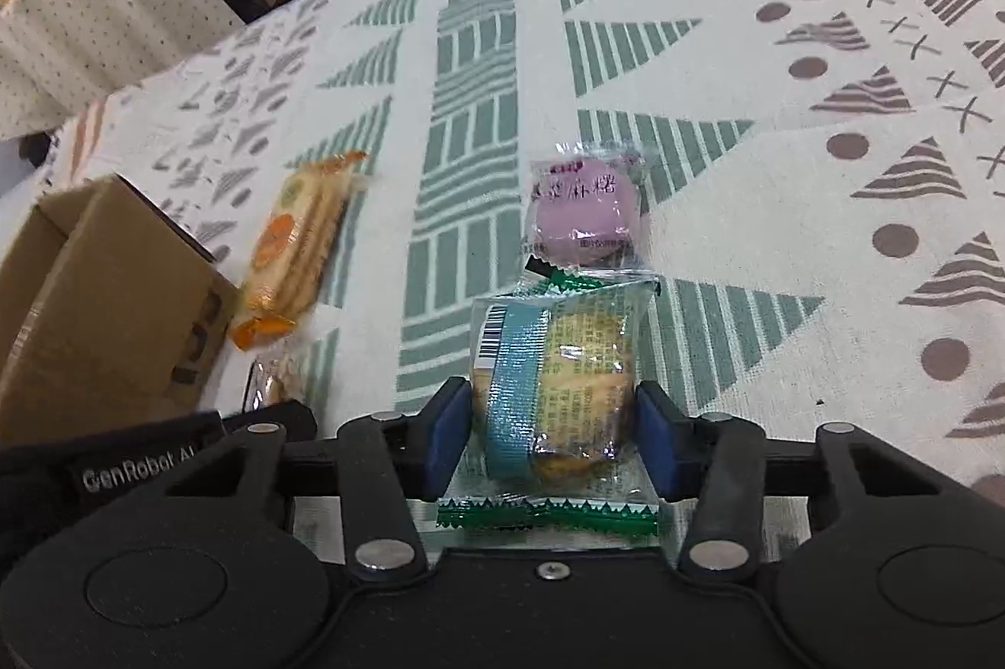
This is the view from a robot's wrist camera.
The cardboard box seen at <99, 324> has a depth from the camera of 0.168 m.
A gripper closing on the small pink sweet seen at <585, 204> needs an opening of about 0.038 m.
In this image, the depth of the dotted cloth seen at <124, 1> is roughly 0.617 m.
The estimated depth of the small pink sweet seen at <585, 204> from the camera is 0.198 m.
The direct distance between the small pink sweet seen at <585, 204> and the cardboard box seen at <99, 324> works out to 0.195 m.
